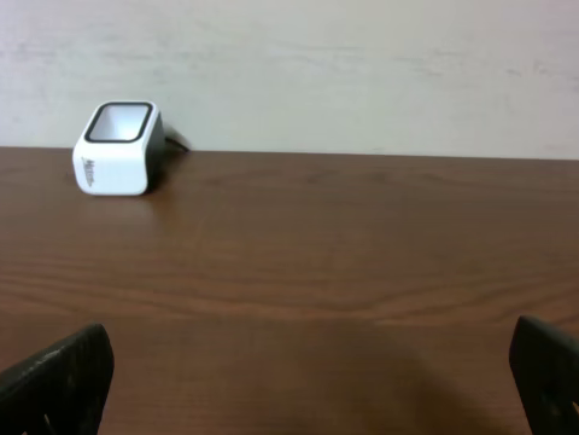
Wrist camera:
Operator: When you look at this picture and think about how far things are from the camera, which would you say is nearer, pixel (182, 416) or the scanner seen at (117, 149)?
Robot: Pixel (182, 416)
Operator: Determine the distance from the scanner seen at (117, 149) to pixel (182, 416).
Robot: 13.2 inches
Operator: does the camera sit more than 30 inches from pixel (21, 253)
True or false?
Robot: False
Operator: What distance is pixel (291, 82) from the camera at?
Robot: 22.2 inches
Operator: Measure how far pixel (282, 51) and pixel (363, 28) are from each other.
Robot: 4.5 inches
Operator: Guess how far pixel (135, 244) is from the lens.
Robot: 16.2 inches
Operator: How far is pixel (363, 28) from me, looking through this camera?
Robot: 20.5 inches
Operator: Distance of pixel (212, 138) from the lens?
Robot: 24.2 inches
